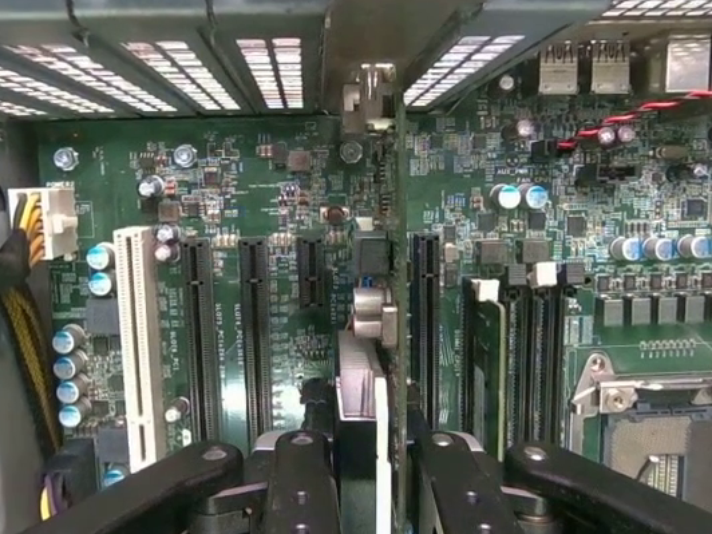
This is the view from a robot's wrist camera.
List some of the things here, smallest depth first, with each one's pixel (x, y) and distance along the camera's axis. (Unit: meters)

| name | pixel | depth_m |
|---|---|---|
| white power connector | [60, 220] | 0.171 |
| blue silver capacitor | [101, 257] | 0.181 |
| white PCI slot | [141, 345] | 0.181 |
| blue silver capacitor | [102, 284] | 0.182 |
| blue silver capacitor | [70, 337] | 0.184 |
| blue silver capacitor | [72, 364] | 0.185 |
| black PCIe slot | [426, 248] | 0.185 |
| black PCIe slot | [311, 253] | 0.186 |
| black PCIe slot | [252, 252] | 0.186 |
| blue silver capacitor | [71, 391] | 0.186 |
| blue silver capacitor | [536, 197] | 0.187 |
| blue silver capacitor | [71, 416] | 0.187 |
| blue silver capacitor | [628, 249] | 0.189 |
| black PCIe slot | [204, 390] | 0.194 |

